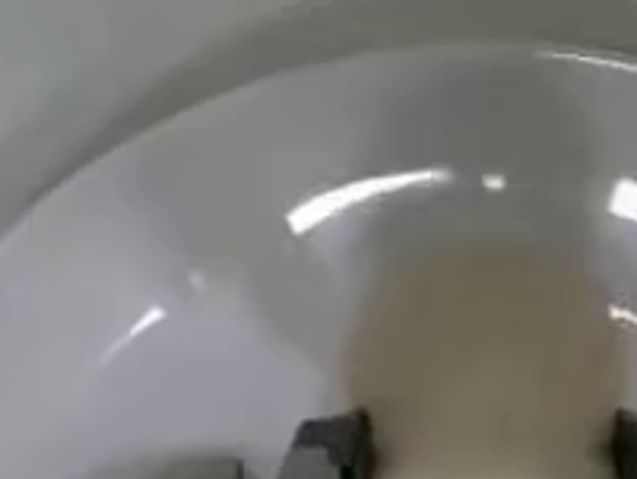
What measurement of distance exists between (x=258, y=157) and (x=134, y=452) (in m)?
0.074

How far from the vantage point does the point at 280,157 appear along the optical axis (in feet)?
0.762

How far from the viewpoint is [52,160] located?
257 mm

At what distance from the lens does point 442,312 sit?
24.4 centimetres

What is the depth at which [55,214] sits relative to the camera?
0.230 m

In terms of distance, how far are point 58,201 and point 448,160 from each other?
0.085 metres

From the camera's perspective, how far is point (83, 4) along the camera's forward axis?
0.258 meters

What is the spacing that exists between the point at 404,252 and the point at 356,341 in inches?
0.94

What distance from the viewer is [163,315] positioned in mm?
240

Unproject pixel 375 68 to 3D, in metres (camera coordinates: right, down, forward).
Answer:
(0.013, -0.038, 0.226)

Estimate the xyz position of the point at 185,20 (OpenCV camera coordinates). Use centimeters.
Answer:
(-3.2, -5.4, 25.6)

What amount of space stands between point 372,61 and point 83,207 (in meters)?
0.070

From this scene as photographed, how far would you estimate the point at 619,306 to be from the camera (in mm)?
244

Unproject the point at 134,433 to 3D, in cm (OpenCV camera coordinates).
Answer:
(-4.1, 4.4, 24.6)

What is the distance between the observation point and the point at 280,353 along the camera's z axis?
0.246 m

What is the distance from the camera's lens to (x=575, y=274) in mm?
243
